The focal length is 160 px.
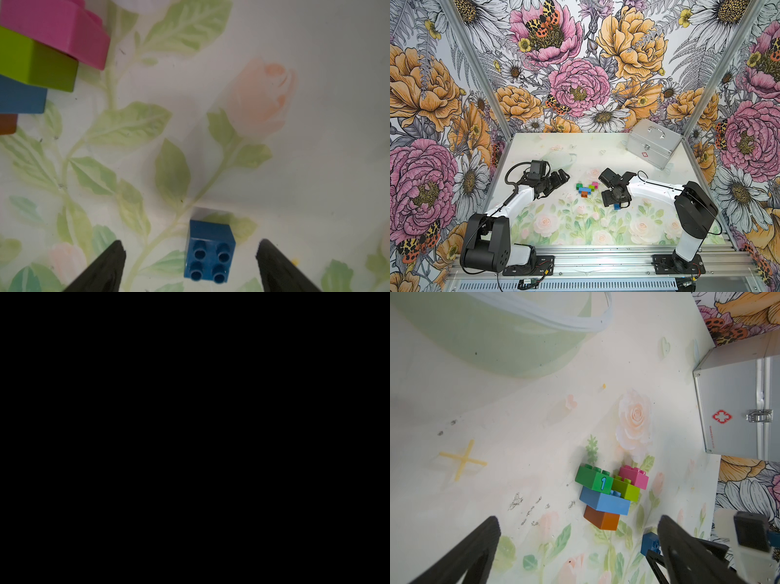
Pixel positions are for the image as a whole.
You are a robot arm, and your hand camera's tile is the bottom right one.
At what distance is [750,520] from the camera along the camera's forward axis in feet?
0.654

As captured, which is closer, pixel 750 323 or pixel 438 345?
pixel 438 345

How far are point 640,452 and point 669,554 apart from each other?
0.215 metres

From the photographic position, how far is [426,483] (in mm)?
120

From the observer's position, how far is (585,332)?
0.203 metres

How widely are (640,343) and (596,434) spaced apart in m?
0.174

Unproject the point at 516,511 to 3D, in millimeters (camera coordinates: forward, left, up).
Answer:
(164, 69, -69)

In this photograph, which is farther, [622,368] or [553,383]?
[622,368]

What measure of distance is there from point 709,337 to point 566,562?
2.120 ft

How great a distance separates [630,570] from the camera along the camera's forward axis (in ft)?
0.989

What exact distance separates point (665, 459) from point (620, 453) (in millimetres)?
150

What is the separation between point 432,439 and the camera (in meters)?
0.120

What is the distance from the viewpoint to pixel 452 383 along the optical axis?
0.409 ft

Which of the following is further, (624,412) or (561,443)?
(624,412)

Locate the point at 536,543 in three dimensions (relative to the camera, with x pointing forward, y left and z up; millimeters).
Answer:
(180, 54, -107)

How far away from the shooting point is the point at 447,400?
124mm

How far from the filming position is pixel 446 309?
11.9 cm
